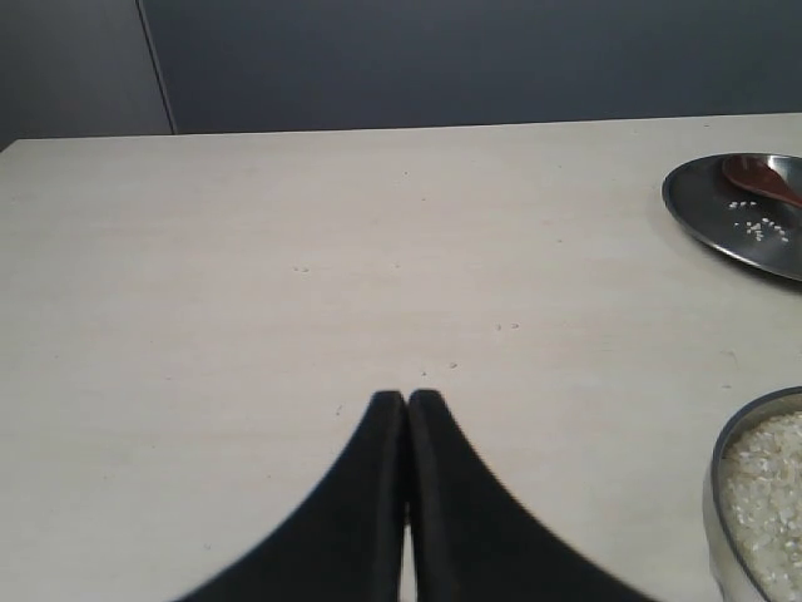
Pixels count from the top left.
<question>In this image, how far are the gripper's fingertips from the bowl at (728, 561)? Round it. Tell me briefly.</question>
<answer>Something like 15 cm.</answer>
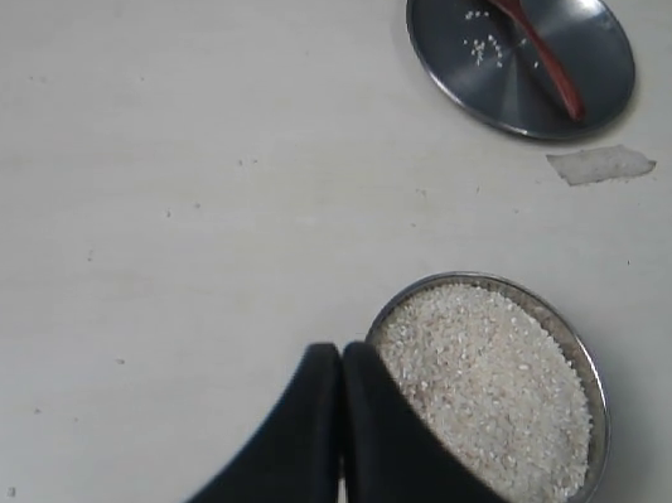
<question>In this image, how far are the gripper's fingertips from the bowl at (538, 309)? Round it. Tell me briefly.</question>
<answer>Something like 28 cm.</answer>
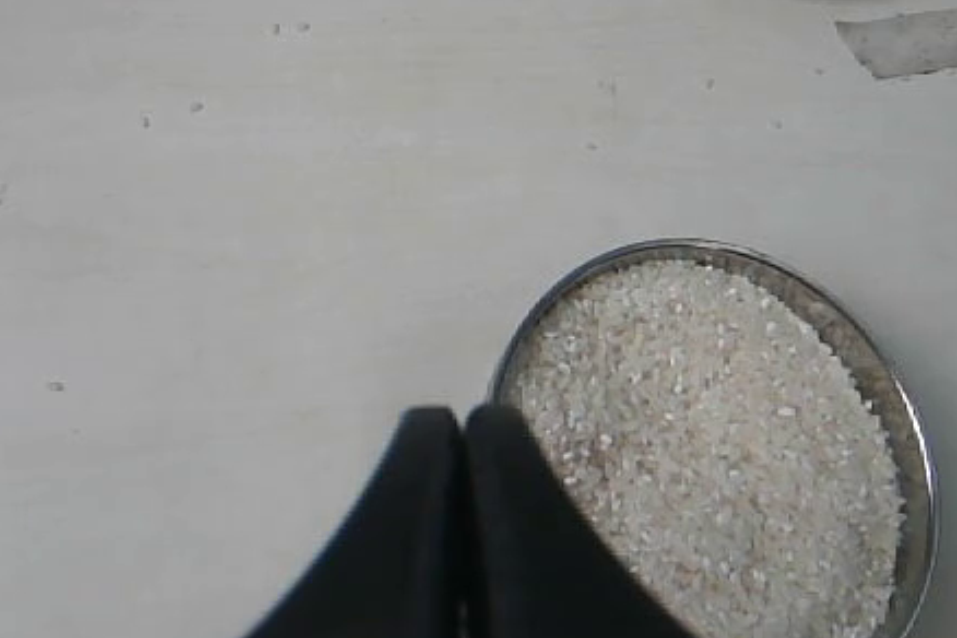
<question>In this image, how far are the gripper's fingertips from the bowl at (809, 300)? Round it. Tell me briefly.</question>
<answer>Something like 26 cm.</answer>
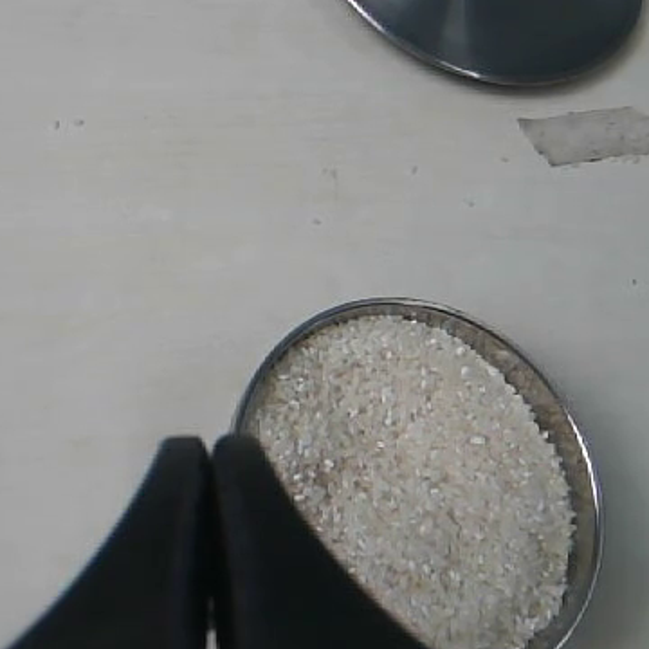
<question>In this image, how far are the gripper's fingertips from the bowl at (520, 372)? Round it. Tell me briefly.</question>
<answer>Something like 27 cm.</answer>
